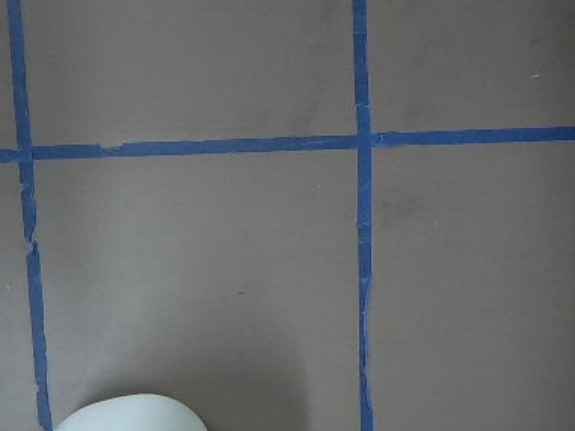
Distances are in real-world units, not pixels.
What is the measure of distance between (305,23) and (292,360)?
0.25m

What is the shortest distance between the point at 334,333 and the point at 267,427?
0.09m

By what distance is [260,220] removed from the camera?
0.51m

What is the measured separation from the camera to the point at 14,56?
1.618 feet

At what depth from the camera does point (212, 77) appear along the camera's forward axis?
0.50 metres

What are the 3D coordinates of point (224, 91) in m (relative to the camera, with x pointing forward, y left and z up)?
(0.498, 0.045, 0.088)

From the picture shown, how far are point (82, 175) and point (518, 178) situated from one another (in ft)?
1.04

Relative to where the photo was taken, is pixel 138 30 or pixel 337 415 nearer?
pixel 138 30

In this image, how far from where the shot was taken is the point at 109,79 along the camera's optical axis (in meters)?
0.50

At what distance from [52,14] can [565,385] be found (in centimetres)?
46.3

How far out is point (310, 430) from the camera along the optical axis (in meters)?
0.53

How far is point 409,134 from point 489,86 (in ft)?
0.22

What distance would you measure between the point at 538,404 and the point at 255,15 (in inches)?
14.11

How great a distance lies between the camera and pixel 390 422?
1.739 feet

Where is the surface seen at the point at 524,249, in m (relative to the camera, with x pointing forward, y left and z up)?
(0.512, -0.176, -0.025)

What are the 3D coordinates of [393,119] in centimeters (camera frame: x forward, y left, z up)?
(50.1, -7.6, 6.9)

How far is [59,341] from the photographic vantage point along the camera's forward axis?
522 millimetres

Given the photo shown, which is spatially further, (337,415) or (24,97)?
(337,415)

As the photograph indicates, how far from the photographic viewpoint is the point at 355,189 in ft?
1.66

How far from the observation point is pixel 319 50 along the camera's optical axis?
49.5 cm
